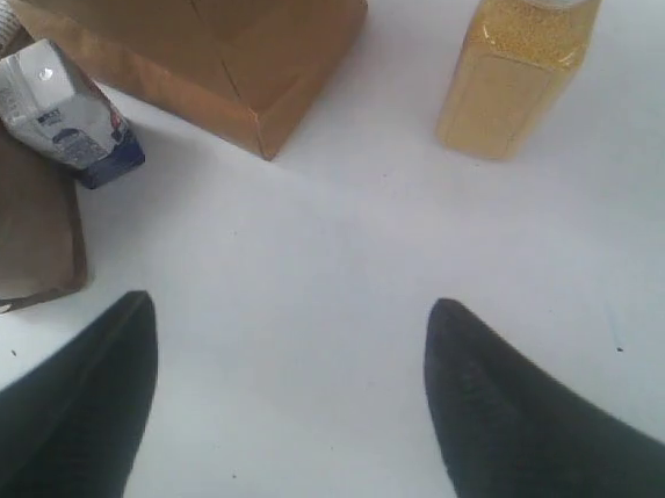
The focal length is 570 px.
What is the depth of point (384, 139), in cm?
39.8
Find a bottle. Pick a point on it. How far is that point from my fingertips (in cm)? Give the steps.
Where the fingertips would meet: at (289, 345), depth ~ 12.0 cm
Bottle: at (525, 51), depth ~ 26.3 cm
Forward = object depth - fingertip depth = 26.3 - 12.0 = 14.3 cm
Right of the fingertips ~ 10.7 cm
Down from the fingertips ~ -9.7 cm
Straight-line distance = sqrt(forward**2 + right**2 + down**2) = sqrt(14.3**2 + 10.7**2 + (-9.7)**2) = 20.3 cm
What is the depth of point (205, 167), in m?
0.407
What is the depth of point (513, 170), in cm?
38.1
